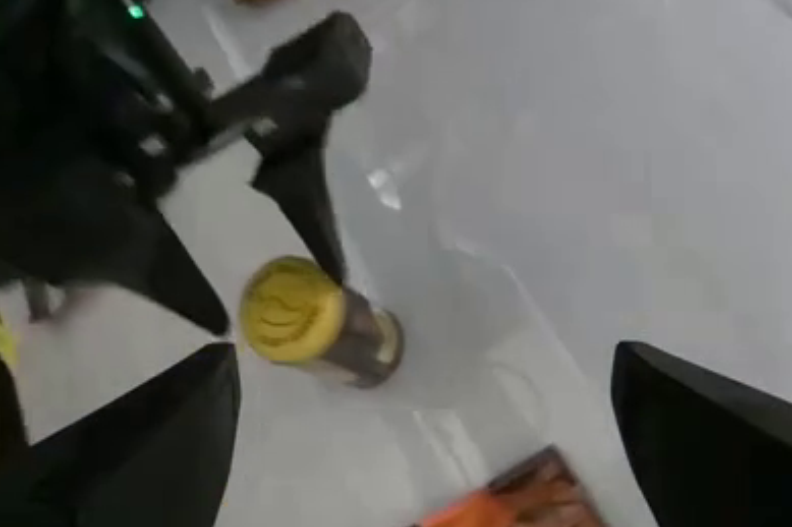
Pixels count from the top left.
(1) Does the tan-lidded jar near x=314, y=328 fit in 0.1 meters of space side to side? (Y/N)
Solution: Y
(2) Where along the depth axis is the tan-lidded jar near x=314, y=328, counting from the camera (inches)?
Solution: 11.6 inches
